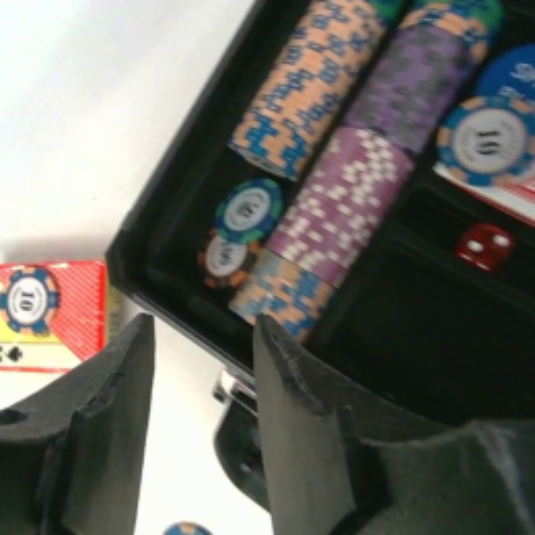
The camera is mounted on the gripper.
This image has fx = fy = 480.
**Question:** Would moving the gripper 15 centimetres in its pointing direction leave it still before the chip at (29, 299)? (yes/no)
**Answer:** no

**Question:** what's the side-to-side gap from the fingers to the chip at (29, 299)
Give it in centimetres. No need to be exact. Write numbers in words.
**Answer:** left: eleven centimetres

